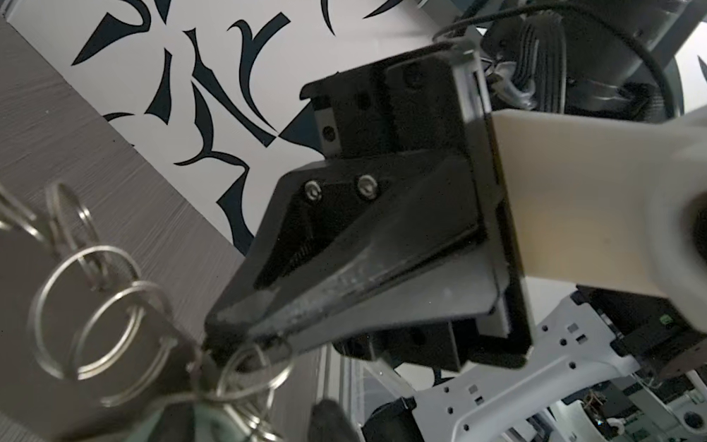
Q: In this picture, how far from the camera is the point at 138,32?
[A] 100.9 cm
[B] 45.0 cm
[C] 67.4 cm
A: C
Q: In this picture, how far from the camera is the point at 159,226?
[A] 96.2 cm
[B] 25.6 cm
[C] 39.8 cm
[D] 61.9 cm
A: D
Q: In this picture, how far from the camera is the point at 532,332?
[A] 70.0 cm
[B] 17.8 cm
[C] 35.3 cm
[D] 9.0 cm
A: B
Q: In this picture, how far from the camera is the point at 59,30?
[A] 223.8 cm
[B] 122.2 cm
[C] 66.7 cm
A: C
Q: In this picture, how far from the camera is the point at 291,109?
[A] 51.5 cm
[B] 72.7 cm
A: B
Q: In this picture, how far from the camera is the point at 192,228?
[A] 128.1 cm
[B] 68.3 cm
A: B
